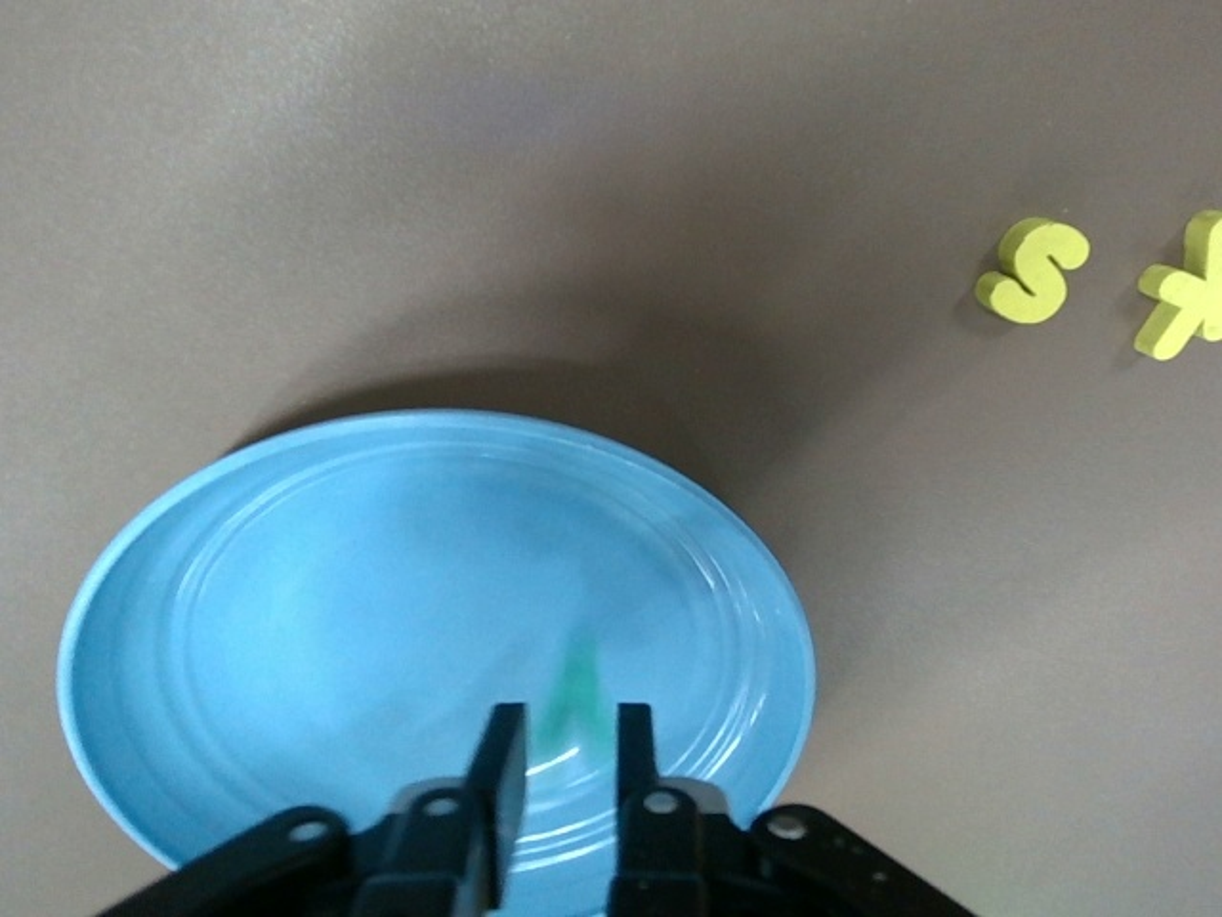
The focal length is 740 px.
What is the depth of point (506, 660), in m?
0.215
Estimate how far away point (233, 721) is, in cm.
21.3
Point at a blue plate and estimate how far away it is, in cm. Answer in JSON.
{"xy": [308, 629], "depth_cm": 20.3}
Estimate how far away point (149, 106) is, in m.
0.148
